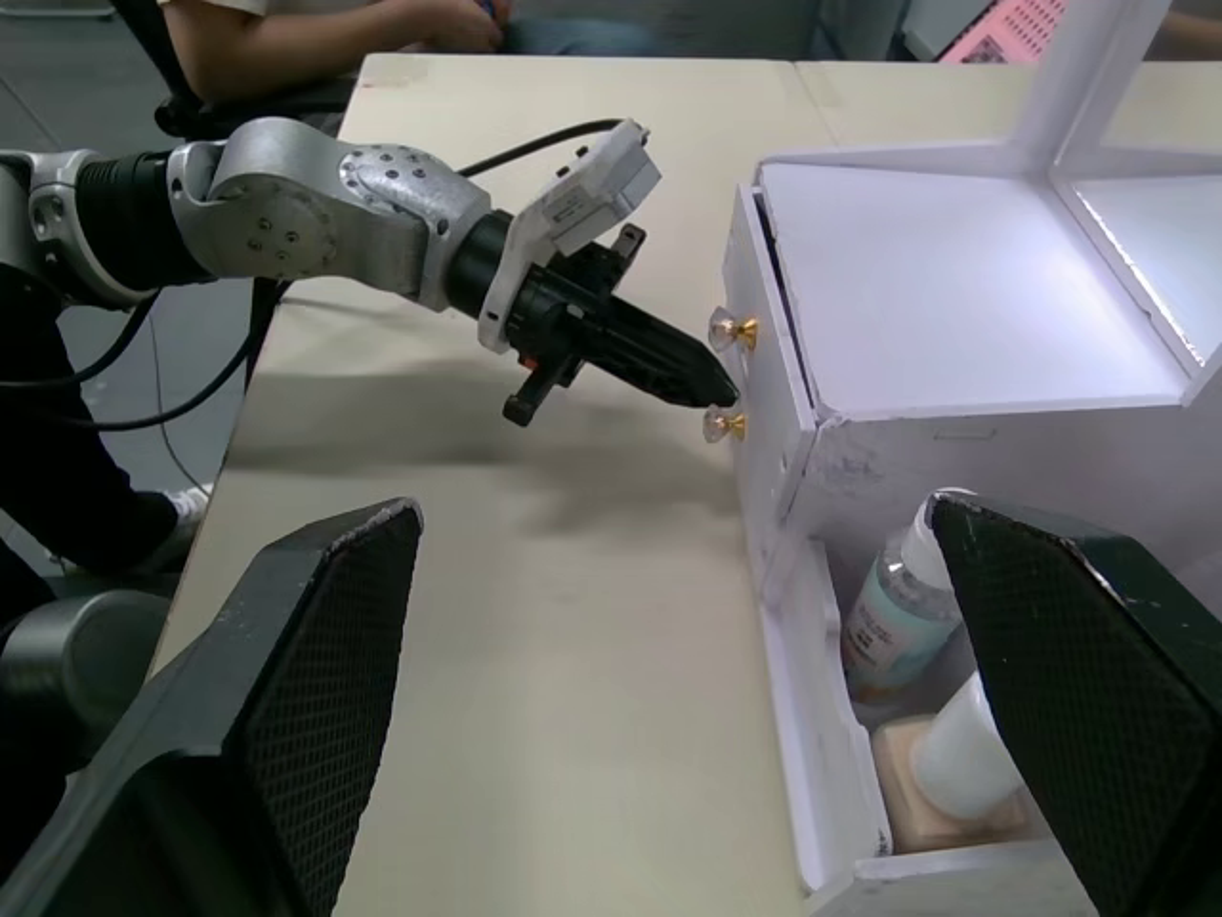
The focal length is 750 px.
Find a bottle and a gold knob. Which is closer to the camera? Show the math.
Bottle: pixel (902, 619), depth ≈ 22.0 cm
Gold knob: pixel (728, 329), depth ≈ 29.8 cm
Compare the depths: 22.0 < 29.8
Closer to the camera: bottle
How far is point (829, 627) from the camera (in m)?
0.237
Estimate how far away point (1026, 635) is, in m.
0.082
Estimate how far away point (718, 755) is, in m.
0.260
